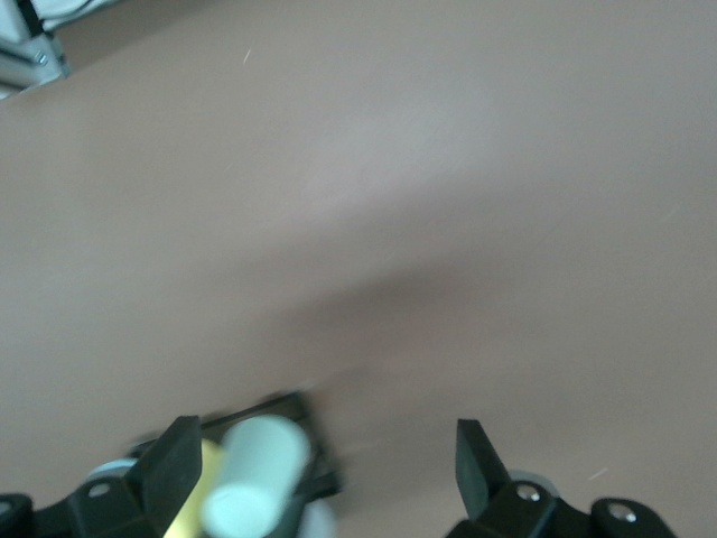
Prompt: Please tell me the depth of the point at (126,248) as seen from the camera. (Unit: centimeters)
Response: Somewhere near 46.7cm.

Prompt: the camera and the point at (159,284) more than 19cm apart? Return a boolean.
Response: true

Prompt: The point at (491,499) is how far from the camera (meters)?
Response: Around 0.110m.

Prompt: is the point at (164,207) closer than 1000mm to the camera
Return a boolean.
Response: true

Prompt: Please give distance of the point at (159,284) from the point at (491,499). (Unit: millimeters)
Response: Roughly 445mm in a straight line.

